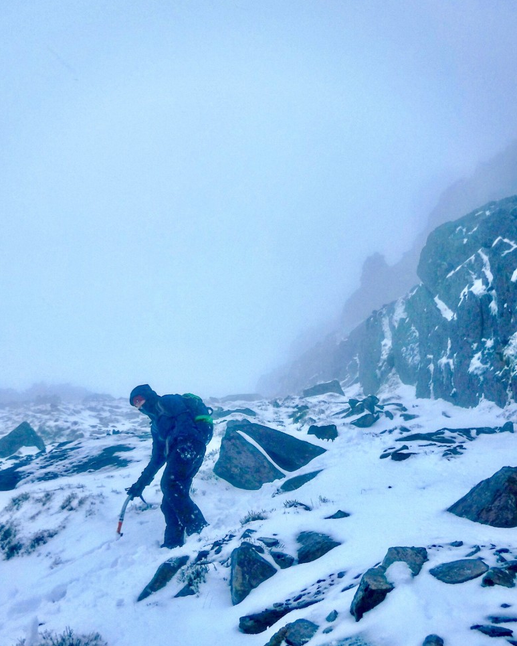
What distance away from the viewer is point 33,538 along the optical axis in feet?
28.5

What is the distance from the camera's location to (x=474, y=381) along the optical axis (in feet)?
80.3

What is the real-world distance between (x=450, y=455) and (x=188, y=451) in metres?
8.89

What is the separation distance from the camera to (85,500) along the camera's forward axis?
10642mm

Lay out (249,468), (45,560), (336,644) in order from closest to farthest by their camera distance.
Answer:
(336,644) → (45,560) → (249,468)

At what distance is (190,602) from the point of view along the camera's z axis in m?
5.30

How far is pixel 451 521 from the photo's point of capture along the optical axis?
6.37m

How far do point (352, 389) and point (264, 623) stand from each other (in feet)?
163

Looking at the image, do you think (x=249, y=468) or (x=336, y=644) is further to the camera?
(x=249, y=468)

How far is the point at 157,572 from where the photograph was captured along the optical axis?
6088mm

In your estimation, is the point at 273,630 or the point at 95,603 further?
the point at 95,603

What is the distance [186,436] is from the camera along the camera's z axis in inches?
349

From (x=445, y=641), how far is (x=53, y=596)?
6471 millimetres

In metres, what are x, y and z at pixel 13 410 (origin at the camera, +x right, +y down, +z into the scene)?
(-33.20, 11.93, 50.39)

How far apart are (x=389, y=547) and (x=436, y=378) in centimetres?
2832

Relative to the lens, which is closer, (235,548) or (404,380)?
(235,548)

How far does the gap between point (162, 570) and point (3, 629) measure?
2225mm

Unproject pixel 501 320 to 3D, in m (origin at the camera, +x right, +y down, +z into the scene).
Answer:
(15.17, -0.13, 23.02)

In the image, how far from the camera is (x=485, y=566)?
393 cm

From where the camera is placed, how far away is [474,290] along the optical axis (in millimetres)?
26854

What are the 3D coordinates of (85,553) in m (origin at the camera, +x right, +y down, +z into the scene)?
(-3.67, 4.91, 7.85)

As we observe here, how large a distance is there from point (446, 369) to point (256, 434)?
19.9 m

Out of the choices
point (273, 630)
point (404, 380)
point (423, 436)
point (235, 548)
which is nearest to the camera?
point (273, 630)
